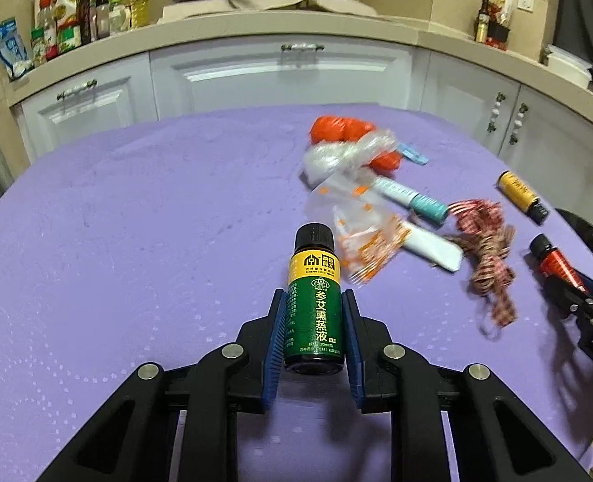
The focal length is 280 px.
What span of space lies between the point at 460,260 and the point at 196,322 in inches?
7.19

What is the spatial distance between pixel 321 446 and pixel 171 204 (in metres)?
0.212

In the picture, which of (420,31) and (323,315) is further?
(420,31)

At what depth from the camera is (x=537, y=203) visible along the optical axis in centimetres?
20.9

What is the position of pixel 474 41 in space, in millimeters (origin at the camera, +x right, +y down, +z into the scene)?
(690, -788, 724)

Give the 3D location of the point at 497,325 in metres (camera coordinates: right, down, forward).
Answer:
(0.128, 0.056, 0.140)

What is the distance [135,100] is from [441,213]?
27.46 inches

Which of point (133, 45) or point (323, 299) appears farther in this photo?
point (133, 45)

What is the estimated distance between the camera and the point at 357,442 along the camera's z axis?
4.01 inches

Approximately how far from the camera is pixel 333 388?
0.122 metres

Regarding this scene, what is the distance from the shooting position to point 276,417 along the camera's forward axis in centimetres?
11.2

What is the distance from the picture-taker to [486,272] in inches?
5.81

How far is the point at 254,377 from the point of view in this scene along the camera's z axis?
0.073 meters

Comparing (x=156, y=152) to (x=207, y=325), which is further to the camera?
(x=156, y=152)

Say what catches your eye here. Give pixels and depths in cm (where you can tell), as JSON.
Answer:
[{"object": "purple-clothed worktop", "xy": [133, 232], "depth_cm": 19.9}, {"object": "small green-labelled dark glass bottle", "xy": [314, 300]}]

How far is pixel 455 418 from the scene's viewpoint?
0.060 meters

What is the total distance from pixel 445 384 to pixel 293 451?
3.03 inches

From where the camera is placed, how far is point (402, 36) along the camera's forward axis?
0.648 m
